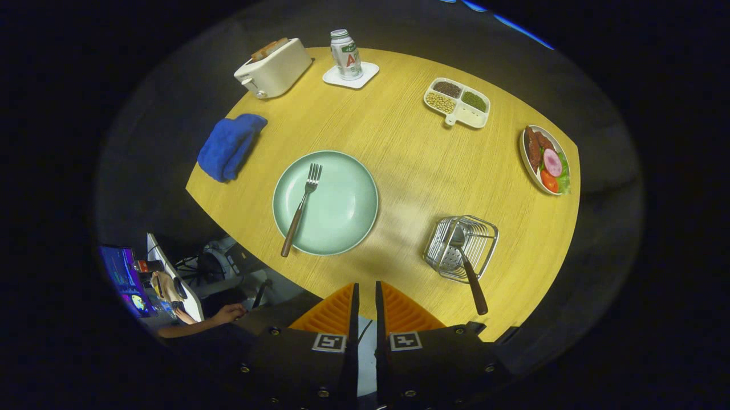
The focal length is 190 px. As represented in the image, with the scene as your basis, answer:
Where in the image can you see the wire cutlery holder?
(462, 246)

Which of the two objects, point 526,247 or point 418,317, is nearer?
point 418,317

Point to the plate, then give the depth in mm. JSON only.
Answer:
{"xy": [342, 210], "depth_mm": 344}

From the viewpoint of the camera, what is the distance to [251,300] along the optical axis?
1.149m

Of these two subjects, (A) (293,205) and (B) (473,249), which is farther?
(A) (293,205)

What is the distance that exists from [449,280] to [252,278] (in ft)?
4.746

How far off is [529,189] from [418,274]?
0.339m

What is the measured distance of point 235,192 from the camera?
0.385 m

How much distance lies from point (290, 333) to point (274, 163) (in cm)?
41.4

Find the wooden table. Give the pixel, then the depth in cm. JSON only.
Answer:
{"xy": [410, 165], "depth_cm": 34.7}

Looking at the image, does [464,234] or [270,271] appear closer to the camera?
[464,234]

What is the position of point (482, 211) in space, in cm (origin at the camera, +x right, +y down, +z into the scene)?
(22.1, -0.2, 32.2)

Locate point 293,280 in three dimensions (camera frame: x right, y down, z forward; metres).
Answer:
(-0.161, 0.164, 0.347)

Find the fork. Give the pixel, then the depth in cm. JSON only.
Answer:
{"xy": [302, 208], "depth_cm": 33.1}

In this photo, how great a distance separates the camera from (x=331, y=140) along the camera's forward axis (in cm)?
37.0

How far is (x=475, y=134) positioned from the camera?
33.9 cm

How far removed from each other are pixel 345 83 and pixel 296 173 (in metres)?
0.319

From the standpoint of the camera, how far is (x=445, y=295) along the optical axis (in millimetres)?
312

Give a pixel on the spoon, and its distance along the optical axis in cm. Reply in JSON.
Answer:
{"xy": [467, 267], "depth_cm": 23.7}

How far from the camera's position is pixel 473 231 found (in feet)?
1.034

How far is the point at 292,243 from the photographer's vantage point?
12.67 inches

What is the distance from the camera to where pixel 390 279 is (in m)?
0.327
